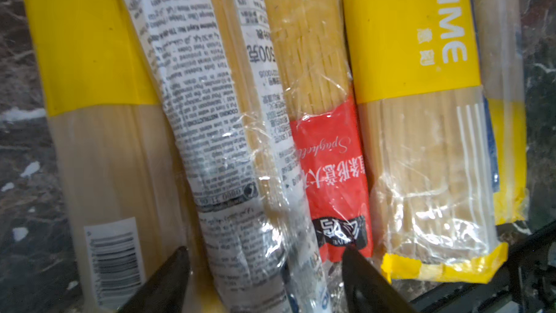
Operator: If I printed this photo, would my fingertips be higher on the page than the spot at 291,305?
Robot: yes
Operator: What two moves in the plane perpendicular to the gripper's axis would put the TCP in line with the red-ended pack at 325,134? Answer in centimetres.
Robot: right: 4.0 cm, then up: 3.2 cm
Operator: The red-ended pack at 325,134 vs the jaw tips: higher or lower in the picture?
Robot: higher
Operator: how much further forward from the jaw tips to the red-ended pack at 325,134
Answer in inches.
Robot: 2.1 in
